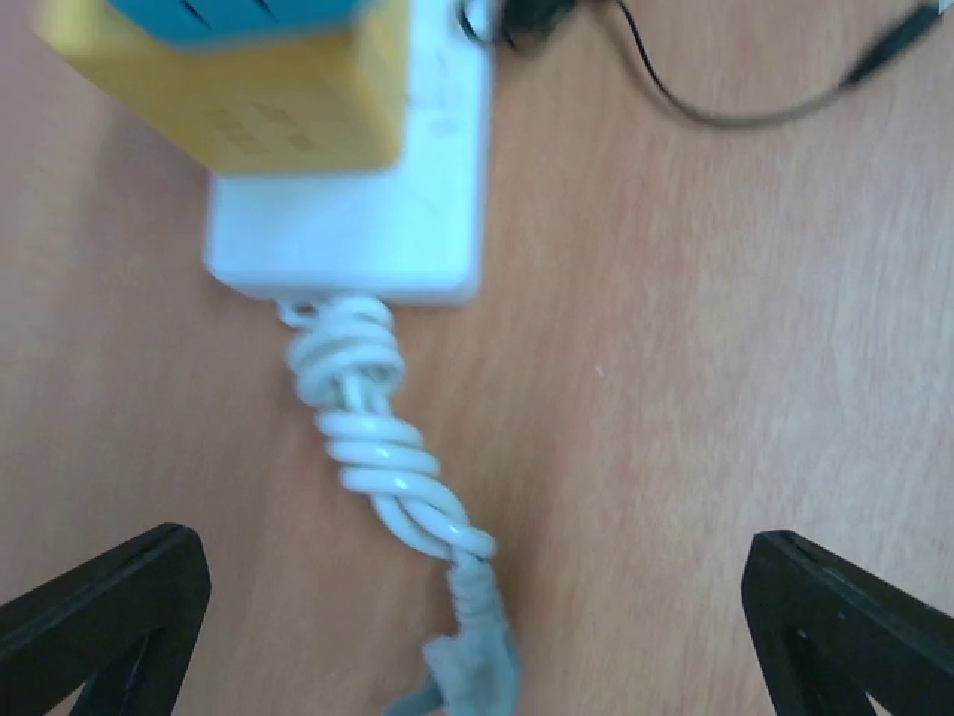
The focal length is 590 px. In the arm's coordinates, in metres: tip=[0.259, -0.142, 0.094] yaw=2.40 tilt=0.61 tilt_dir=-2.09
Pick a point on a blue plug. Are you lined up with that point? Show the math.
Blue plug: pixel (184, 23)
Where the gripper would land if lowered straight down: (519, 504)
Error right in the picture ≈ -0.051 m
Error up in the picture ≈ 0.091 m
Picture right, in the arm's axes = (cos(yaw), sin(yaw)) = (cos(2.40), sin(2.40)) = (-0.737, 0.675)
Picture up, in the arm's axes = (-sin(yaw), cos(yaw)) = (-0.675, -0.737)
Move = error right × picture right + error up × picture up = -0.051 × (-0.737, 0.675) + 0.091 × (-0.675, -0.737) = (-0.024, -0.101) m
Target = tip + move = (0.259, -0.142) + (-0.024, -0.101) = (0.235, -0.243) m
Length of the move = √((-0.024)² + (-0.101)²) = 0.104 m
Lined up (within 0.02 m)? 0.104 ≥ 0.02, so no
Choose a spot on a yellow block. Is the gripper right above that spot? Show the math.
Yellow block: pixel (313, 103)
Where the gripper would land if lowered straight down: (519, 504)
Error right in the picture ≈ -0.040 m
Error up in the picture ≈ 0.094 m
Picture right, in the arm's axes = (cos(yaw), sin(yaw)) = (cos(2.40), sin(2.40)) = (-0.737, 0.675)
Picture up, in the arm's axes = (-sin(yaw), cos(yaw)) = (-0.675, -0.737)
Move = error right × picture right + error up × picture up = -0.040 × (-0.737, 0.675) + 0.094 × (-0.675, -0.737) = (-0.034, -0.096) m
Target = tip + move = (0.259, -0.142) + (-0.034, -0.096) = (0.225, -0.238) m
Length of the move = √((-0.034)² + (-0.096)²) = 0.102 m
Lined up (within 0.02 m)? 0.102 ≥ 0.02, so no
